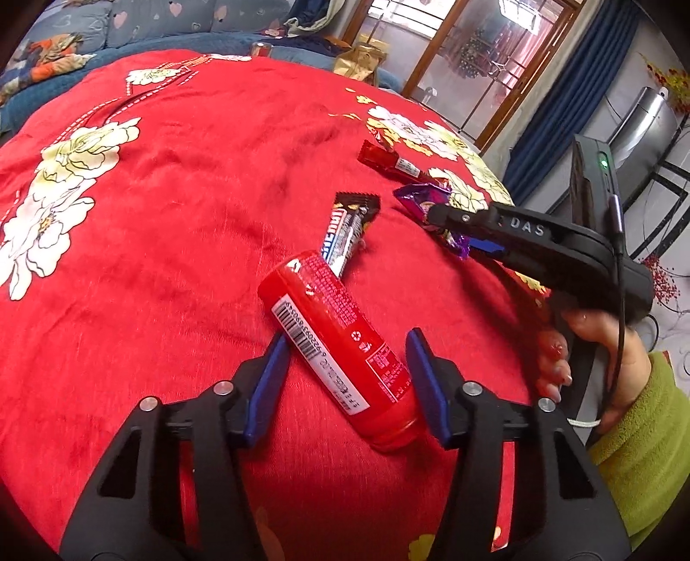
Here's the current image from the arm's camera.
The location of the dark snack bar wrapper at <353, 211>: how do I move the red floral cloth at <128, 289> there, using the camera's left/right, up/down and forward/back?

right: 11.2 cm / up: 4.4 cm / forward: 5.3 cm

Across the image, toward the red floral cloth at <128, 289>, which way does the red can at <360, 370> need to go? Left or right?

left

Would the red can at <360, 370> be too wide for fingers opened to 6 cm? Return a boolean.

false

